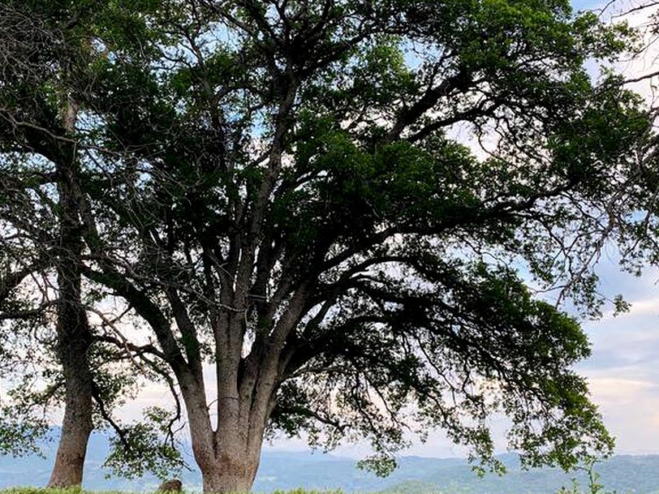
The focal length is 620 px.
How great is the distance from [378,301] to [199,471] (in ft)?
25.8

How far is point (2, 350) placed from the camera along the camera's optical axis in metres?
15.5

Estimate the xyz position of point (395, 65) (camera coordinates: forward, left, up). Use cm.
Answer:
(1953, -197, 555)

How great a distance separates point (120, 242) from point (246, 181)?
621 cm

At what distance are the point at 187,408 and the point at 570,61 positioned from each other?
46.9 feet

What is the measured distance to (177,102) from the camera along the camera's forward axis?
1819 centimetres

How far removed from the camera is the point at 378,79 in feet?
64.1

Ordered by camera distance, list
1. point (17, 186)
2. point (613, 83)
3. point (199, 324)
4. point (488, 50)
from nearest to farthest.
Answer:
point (613, 83)
point (17, 186)
point (488, 50)
point (199, 324)

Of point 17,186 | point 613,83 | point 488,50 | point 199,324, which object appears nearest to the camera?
point 613,83

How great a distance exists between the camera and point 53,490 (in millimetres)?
12981

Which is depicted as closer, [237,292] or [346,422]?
[237,292]

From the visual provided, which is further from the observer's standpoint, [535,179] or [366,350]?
[366,350]

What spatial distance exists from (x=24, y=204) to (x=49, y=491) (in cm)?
783

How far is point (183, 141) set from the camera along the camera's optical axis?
1686 cm

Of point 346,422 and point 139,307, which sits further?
point 346,422

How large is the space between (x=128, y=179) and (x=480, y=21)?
11.4m

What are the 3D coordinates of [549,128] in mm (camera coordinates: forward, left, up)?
(17907, -5992, 3236)

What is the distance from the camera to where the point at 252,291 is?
19.0 m

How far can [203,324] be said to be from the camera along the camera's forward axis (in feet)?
64.9

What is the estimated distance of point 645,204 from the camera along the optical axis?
52.2 feet

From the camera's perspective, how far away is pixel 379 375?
69.1ft

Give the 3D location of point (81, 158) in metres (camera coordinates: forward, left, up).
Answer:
(13.57, 5.59, 2.00)

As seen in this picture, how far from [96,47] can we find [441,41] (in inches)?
409
